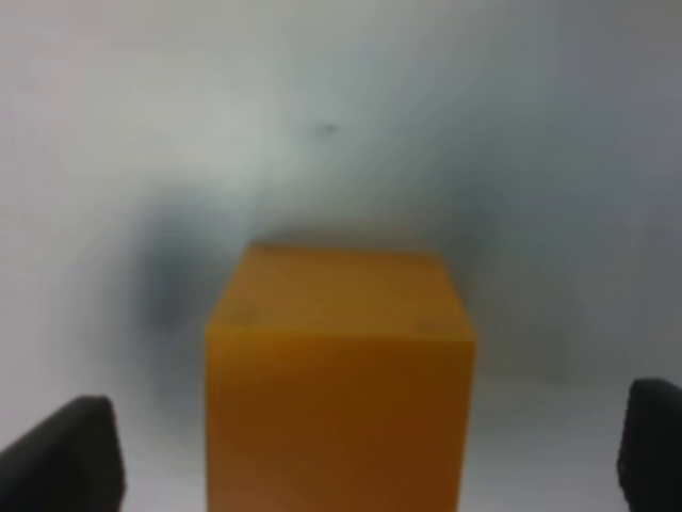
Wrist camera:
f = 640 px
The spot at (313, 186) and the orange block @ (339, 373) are 4 cm apart.
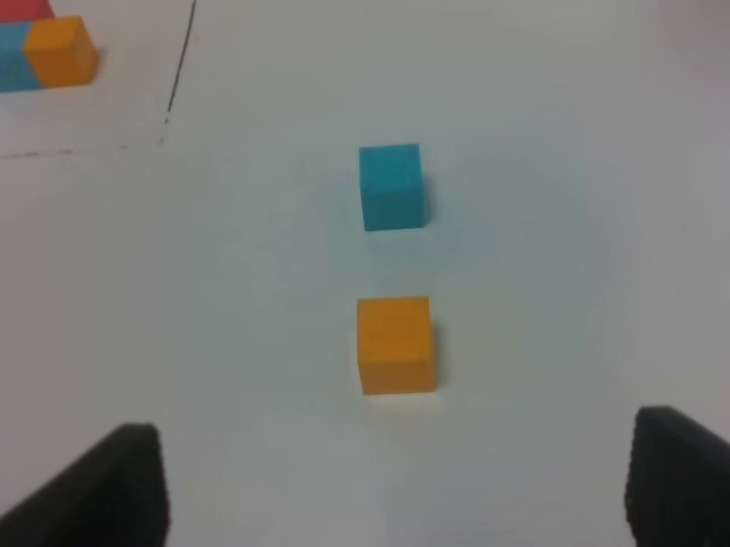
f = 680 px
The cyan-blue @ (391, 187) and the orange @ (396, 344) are 12 cm apart.
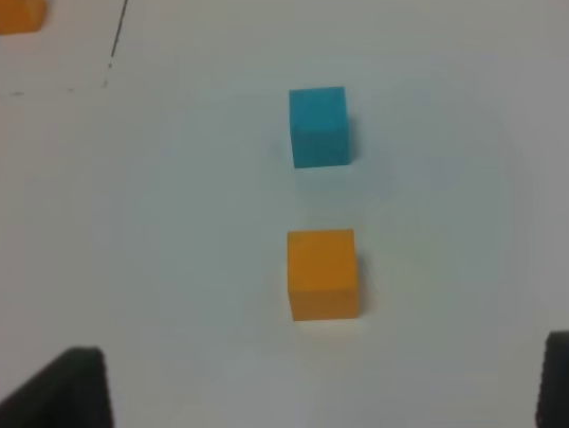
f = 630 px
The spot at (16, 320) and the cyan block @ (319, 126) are 23 cm apart.
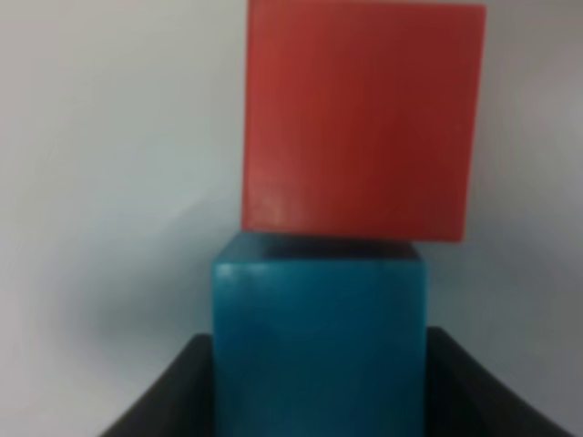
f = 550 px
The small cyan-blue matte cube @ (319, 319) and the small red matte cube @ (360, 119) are 4 cm apart.
